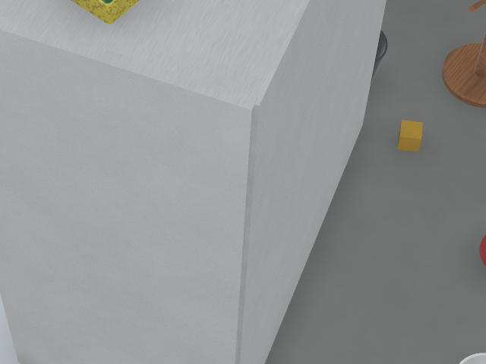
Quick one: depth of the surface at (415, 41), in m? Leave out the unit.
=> 1.80
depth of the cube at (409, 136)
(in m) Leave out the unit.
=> 1.66
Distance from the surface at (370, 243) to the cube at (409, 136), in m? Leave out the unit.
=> 0.17
